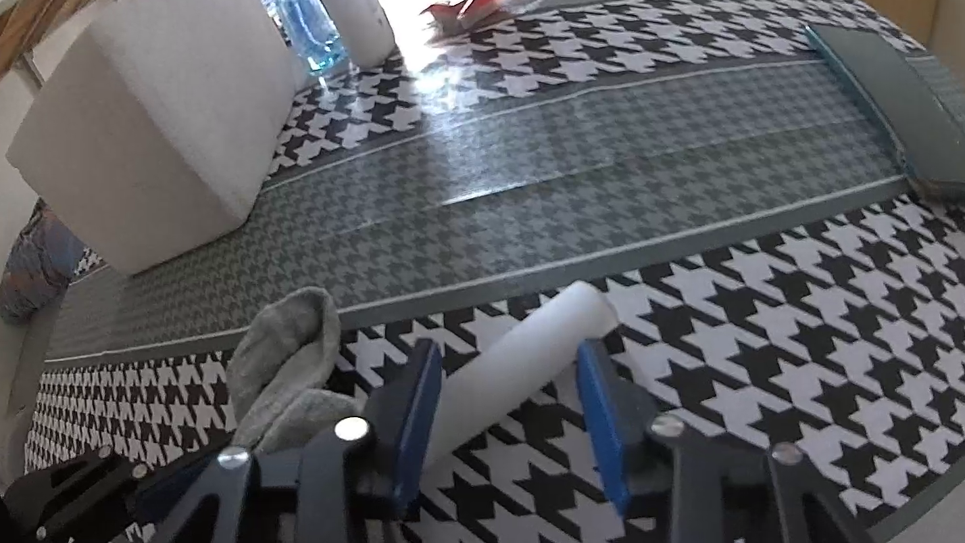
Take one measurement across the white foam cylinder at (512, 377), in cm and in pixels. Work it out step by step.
Actual size ~ 1.9 cm
Opposite edges: (489, 348), (527, 397)
Apparent size = sqrt((527 - 489)**2 + (397 - 348)**2) = 62 px
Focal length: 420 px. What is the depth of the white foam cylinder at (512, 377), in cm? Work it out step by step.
Distance from the camera = focal length * actual size / apparent size = 420 * 1.9 / 62 = 12.9 cm
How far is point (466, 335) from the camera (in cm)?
14.3
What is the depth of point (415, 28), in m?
0.329
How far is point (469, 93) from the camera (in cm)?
23.6
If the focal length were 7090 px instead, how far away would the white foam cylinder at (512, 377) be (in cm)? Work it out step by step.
Distance from the camera = focal length * actual size / apparent size = 7090 * 1.9 / 62 = 217.3 cm
